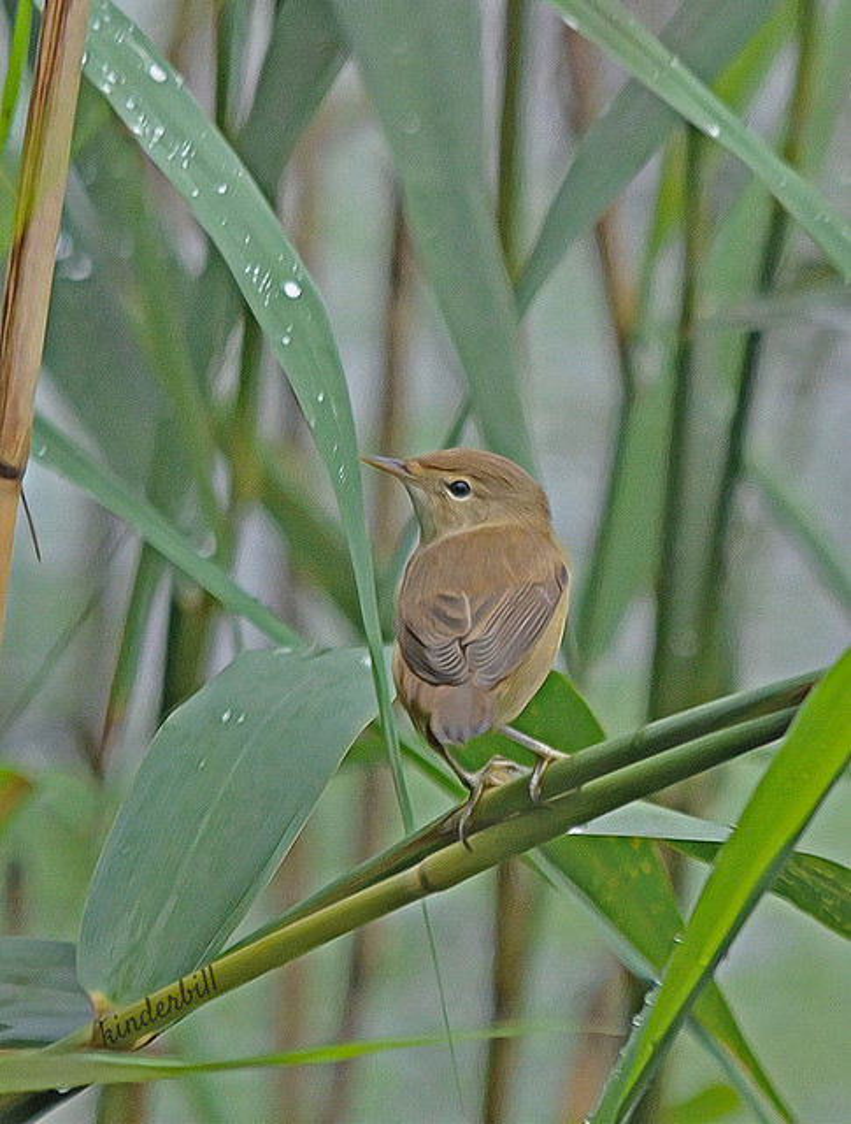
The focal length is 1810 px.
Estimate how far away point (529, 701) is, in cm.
46.6
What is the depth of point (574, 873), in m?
0.440
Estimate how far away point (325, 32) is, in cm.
47.2
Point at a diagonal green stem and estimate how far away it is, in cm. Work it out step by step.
Position in the image: (443, 870)
Opposite edges: (64, 1044), (800, 691)
Size in the image = √((800 - 64)² + (1044 - 691)²) = 816 px
Real size ≈ 17.2 cm
Depth = focal length × real size / size in the image = 1810 × 17.2 / 816 = 38.2 cm
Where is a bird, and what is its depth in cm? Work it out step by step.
Position in the image: (478, 606)
Opposite edges: (464, 842), (474, 452)
Size in the image = √((474 - 464)² + (842 - 452)²) = 390 px
Real size ≈ 10.3 cm
Depth = focal length × real size / size in the image = 1810 × 10.3 / 390 = 47.8 cm
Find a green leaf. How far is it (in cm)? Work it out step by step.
Position in the image: (216, 812)
Opposite edges: (93, 991), (336, 650)
Size in the image = √((336 - 93)² + (991 - 650)²) = 419 px
Real size ≈ 9.6 cm
Depth = focal length × real size / size in the image = 1810 × 9.6 / 419 = 41.5 cm
